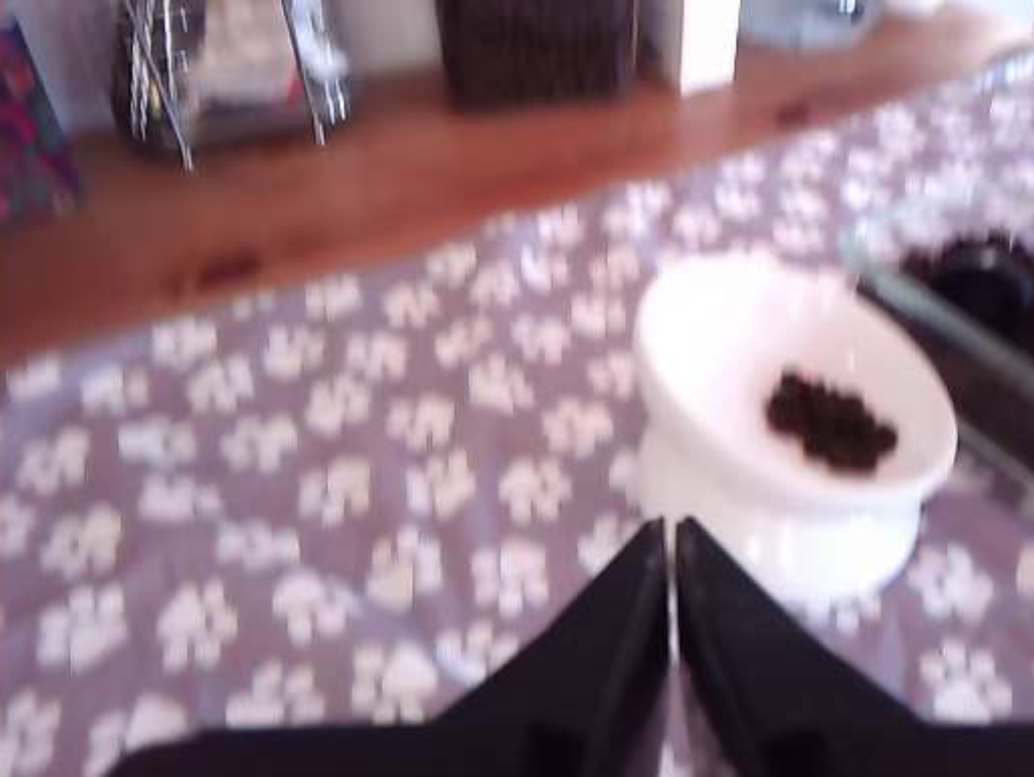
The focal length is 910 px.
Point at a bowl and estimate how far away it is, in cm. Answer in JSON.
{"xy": [787, 429], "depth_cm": 36.8}
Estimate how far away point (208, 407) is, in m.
0.422
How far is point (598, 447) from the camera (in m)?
0.408
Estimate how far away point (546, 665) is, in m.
0.090
